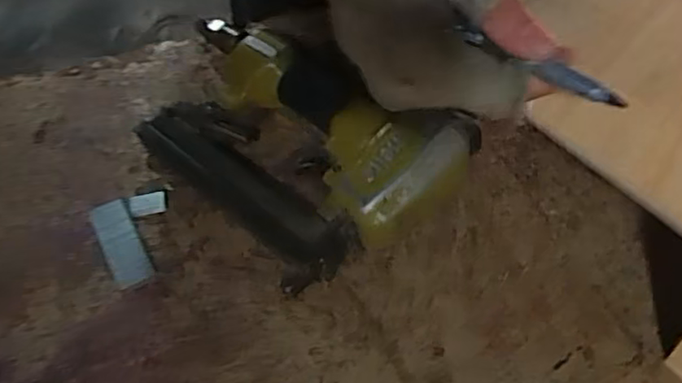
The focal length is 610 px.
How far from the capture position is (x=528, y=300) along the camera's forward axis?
381mm

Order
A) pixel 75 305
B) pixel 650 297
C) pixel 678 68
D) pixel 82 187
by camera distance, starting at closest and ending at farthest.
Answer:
pixel 678 68
pixel 650 297
pixel 75 305
pixel 82 187

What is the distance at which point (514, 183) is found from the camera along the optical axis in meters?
0.43

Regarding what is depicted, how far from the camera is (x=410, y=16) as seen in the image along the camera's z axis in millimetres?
252

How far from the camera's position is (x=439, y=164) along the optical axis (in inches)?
15.19

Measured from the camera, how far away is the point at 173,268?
1.365ft

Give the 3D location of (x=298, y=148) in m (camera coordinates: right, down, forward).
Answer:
(-0.031, -0.032, 0.467)

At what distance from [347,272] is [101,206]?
0.18 m

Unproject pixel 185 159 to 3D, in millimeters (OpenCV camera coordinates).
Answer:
(-110, -23, 455)

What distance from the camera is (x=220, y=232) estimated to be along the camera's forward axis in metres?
0.43

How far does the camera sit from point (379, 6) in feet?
0.85

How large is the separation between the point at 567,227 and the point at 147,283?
0.28 meters

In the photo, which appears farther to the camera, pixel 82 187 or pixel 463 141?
pixel 82 187

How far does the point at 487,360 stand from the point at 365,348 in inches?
2.94

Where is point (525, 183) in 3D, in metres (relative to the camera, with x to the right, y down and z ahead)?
(0.134, -0.006, 0.434)

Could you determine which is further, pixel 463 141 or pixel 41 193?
pixel 41 193

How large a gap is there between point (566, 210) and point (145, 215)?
0.29 m

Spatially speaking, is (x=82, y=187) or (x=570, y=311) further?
(x=82, y=187)

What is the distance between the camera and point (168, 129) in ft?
1.52

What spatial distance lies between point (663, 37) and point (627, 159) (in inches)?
3.78

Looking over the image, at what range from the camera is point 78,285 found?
418 millimetres

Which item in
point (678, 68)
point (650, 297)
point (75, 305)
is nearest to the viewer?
point (678, 68)

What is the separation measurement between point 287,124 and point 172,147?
0.09 meters
